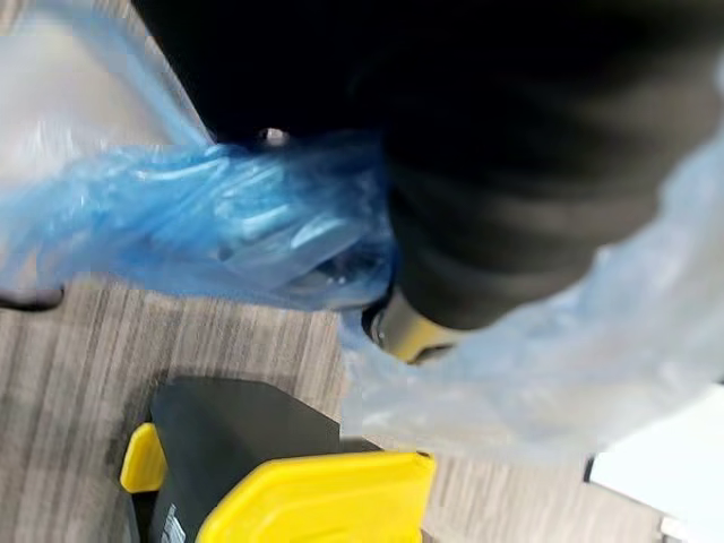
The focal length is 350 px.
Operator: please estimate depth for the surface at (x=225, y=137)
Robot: It's about 88 mm away.
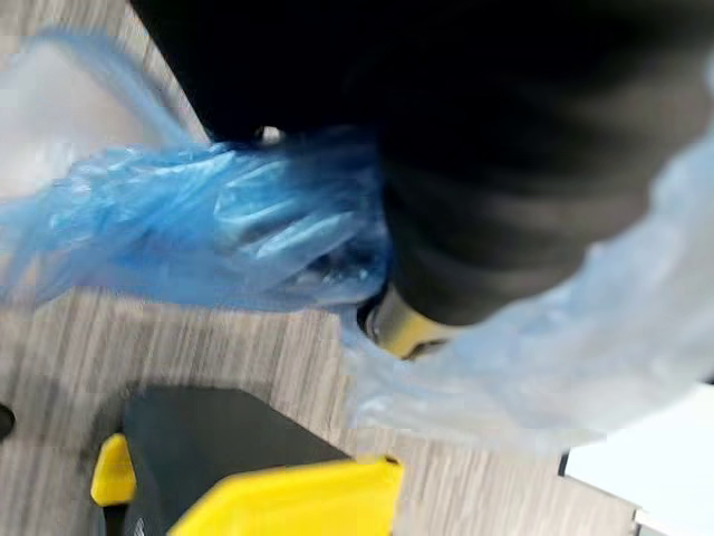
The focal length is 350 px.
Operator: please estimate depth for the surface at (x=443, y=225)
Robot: It's about 65 mm away.
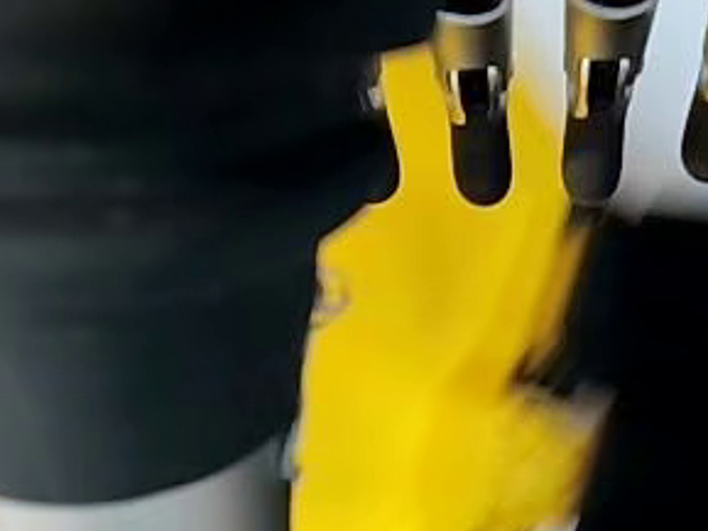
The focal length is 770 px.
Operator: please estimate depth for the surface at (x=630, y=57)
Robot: It's about 143 mm away.
